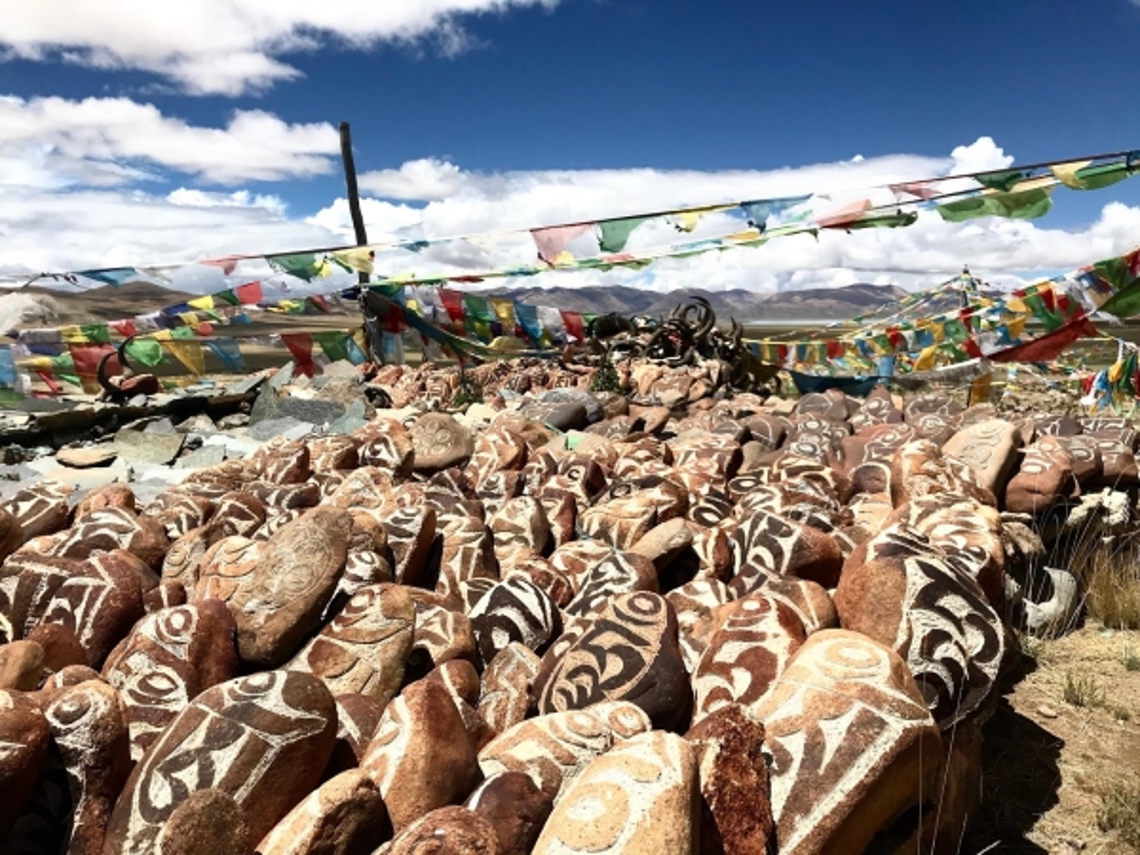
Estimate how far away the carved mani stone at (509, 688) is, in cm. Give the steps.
Edge pixels: (517, 642), (496, 735)
Actual size ≈ 32.9 cm
Size in the image = √((517 − 496)² + (735 − 642)²) = 95 px
Focal length ≈ 880 px
Distance from the camera = focal length × actual size ÷ size in the image = 880 × 32.9 ÷ 95 = 304.8 cm
